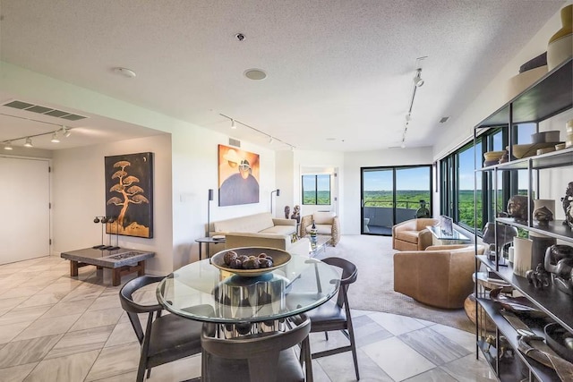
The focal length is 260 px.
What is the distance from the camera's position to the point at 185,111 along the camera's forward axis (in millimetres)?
3682

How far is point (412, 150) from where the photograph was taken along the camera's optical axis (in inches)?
279

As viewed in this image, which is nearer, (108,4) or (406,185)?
(108,4)

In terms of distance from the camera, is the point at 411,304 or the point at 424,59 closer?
the point at 424,59

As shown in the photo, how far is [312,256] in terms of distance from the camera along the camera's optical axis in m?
4.31

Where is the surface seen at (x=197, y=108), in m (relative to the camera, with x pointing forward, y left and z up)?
(3.56, 1.24, 1.15)

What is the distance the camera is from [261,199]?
265 inches

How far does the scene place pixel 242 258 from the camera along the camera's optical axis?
1.98 m

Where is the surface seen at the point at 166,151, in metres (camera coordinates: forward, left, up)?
(4.05, 1.91, 0.63)

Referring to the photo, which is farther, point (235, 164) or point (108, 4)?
point (235, 164)

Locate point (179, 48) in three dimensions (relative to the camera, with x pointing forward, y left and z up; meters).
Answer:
(2.06, 0.87, 1.15)

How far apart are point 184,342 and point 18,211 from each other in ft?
19.4

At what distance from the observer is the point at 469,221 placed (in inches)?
173

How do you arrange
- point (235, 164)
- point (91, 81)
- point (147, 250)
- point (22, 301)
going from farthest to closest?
point (235, 164), point (147, 250), point (22, 301), point (91, 81)

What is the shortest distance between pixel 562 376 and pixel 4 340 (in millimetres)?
4082

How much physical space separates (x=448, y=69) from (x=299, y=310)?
255cm

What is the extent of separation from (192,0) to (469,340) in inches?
135

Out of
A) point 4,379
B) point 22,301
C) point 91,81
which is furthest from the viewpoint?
point 22,301

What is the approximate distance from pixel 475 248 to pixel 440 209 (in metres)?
4.58

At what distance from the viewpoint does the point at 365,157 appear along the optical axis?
759cm

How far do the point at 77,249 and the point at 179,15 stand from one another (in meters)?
5.44

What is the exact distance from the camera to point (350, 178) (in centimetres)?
775

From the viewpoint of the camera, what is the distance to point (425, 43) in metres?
2.00
